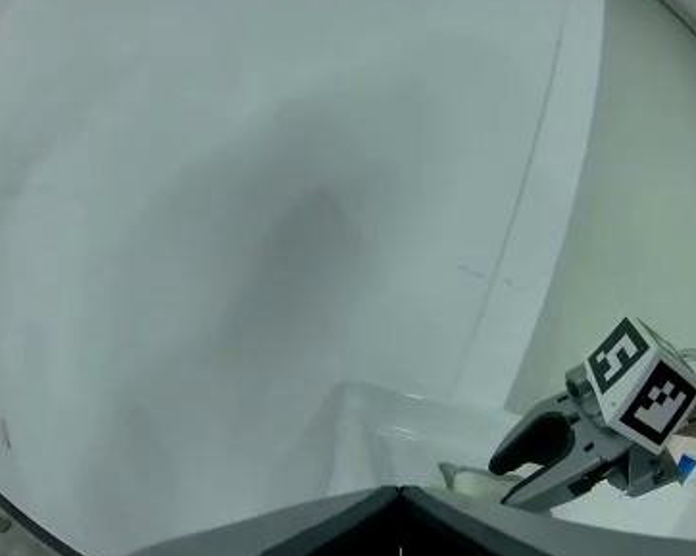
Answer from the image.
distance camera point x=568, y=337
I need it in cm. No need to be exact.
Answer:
roughly 52cm
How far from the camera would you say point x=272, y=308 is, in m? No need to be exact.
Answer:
roughly 0.41m
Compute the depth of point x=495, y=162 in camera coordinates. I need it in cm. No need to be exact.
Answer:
roughly 40cm
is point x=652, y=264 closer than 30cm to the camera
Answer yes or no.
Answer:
no
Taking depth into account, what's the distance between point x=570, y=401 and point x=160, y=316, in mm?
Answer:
roughly 541mm
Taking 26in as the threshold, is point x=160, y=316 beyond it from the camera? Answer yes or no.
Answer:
no
